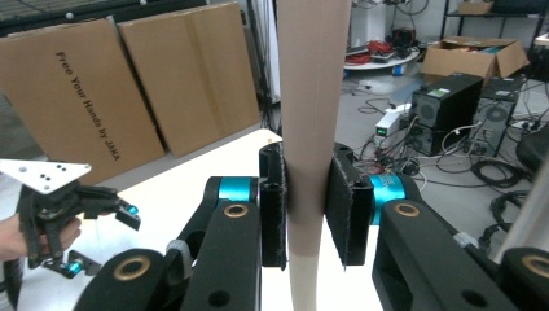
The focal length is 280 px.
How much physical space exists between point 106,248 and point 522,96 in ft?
8.548

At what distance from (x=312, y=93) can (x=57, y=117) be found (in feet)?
6.534

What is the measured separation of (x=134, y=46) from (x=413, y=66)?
2.525 metres

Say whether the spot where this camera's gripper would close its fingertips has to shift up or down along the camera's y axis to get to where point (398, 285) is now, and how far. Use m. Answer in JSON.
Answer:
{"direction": "down", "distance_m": 0.026}

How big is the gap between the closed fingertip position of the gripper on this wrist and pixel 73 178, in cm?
36.1

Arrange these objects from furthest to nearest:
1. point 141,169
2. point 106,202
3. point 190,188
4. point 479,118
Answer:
point 141,169, point 479,118, point 190,188, point 106,202

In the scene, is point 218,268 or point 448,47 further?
point 448,47

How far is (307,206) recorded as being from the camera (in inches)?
3.83

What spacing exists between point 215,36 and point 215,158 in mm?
1405

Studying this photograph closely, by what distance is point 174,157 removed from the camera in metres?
2.026

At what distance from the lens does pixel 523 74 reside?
7.196 feet

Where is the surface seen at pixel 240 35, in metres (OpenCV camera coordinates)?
(-0.240, -0.820, 1.936)

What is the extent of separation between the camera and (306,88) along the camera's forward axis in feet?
0.243

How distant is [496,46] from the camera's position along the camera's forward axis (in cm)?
224.2

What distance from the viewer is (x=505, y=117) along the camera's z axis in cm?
136.4

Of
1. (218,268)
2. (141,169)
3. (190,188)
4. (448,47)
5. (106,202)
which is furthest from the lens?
(448,47)

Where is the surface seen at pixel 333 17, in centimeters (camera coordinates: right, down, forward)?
(1.4, -3.2, 6.5)

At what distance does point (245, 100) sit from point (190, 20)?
659mm

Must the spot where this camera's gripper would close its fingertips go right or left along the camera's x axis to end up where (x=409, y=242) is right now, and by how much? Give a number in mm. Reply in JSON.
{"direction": "right", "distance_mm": 19}

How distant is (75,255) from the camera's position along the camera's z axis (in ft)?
1.091

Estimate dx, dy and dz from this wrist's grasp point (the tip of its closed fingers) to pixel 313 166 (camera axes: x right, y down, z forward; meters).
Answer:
(0.003, -0.003, -0.024)

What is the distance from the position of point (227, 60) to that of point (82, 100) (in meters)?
0.922

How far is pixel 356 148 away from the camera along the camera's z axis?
5.924ft

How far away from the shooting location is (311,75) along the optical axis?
7.2 cm

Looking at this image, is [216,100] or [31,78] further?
[216,100]

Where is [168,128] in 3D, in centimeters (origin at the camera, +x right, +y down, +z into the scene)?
(-71.9, -17.5, 190.5)
